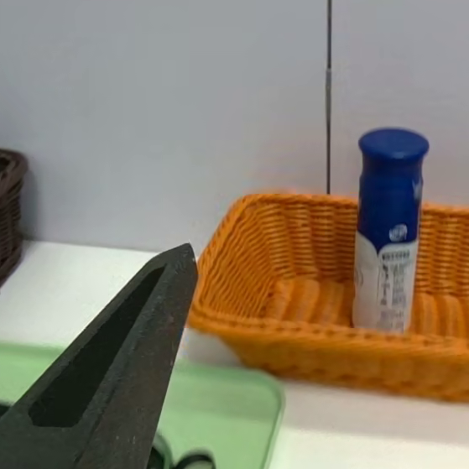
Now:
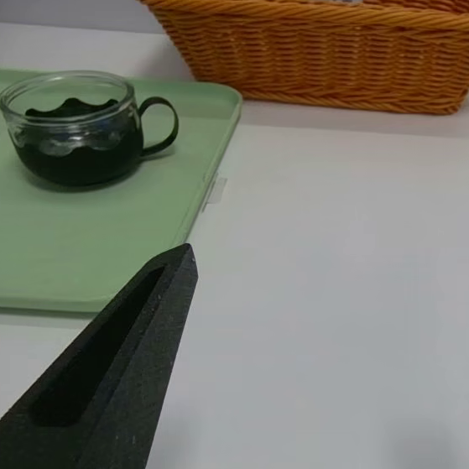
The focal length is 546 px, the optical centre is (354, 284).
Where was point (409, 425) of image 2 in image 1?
out of view
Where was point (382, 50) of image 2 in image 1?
[432, 367]
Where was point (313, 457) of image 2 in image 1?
out of view
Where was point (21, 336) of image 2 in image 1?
out of view
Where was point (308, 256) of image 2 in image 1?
out of view
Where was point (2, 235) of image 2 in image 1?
out of view
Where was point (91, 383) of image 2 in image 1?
on the gripper
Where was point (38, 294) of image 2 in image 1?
out of view
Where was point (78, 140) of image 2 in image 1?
out of view
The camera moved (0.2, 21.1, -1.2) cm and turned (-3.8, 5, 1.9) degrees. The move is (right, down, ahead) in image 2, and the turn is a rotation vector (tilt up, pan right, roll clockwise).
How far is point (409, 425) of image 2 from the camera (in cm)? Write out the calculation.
Same point in image 1: out of view, so can't triangulate
Estimated depth: about 23.0 cm
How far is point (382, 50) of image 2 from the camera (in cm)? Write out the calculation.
Same point in image 1: (432, 367)
Lens distortion: small
Corrected for the turn = (432, 367) rotated by (3.8, -5, -1.9) degrees = (386, 328)
Shift in y = 328 - 50 = 278 px
Pixels from centre = 328 - 284 = 44 px
Depth = (focal length * move down - pixels from centre * move ahead) / shift = (546 * 21.1 - 44 * (-1.2)) / 278 = (11520.6 - (-52.8)) / 278 = 11573.4 / 278 = 41.6 cm
